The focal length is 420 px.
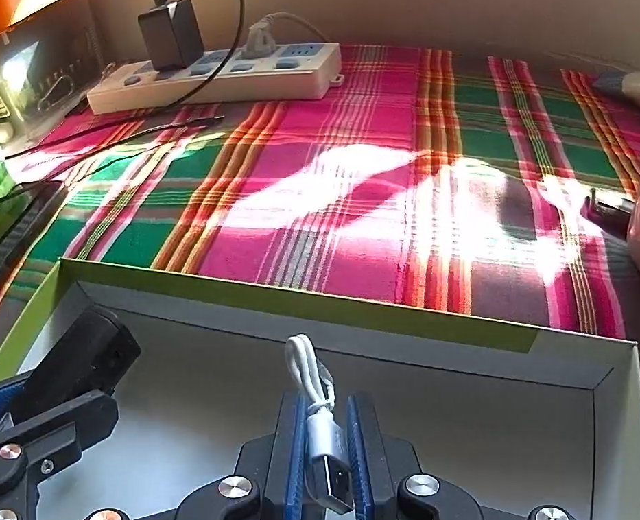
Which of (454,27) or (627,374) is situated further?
(454,27)

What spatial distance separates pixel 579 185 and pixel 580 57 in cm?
24.4

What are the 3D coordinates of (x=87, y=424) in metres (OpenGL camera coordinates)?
(-0.079, -0.054, -0.119)

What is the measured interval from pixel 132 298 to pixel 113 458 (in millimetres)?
72

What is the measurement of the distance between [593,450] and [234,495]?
0.420ft

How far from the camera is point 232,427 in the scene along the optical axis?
146 millimetres

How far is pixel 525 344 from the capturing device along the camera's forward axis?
0.126 m

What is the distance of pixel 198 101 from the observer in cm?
34.5

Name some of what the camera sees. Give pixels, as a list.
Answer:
- white USB cable [316, 420]

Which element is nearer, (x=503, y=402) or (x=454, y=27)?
(x=503, y=402)

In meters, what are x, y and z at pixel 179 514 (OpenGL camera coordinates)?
(-0.027, -0.048, -0.066)

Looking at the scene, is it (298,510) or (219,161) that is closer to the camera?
(298,510)

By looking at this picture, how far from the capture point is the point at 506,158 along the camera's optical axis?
0.245 meters

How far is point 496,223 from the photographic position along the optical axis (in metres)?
0.204

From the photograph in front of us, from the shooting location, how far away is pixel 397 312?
5.31 inches

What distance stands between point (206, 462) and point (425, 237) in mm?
142

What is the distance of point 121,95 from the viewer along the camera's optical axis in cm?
36.1

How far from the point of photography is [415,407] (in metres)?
0.143
